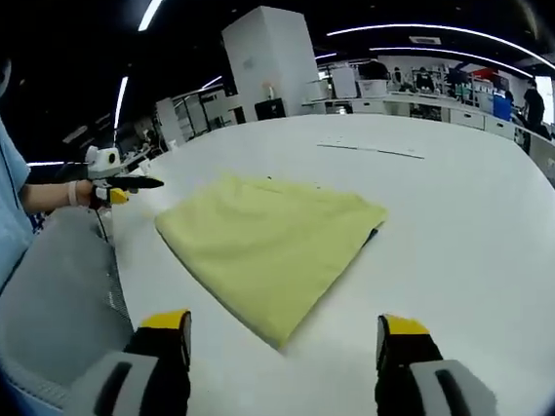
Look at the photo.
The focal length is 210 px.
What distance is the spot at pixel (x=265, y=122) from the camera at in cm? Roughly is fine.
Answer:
132
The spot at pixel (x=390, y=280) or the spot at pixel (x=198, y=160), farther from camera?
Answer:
spot at pixel (x=198, y=160)
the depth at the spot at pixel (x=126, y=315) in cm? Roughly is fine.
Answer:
19
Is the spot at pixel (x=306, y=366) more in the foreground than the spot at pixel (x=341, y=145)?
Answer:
yes
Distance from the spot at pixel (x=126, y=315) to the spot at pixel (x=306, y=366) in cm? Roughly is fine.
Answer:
23
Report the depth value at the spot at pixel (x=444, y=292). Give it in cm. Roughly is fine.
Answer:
13
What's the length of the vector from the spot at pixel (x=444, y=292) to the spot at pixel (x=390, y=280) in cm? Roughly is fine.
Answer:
6
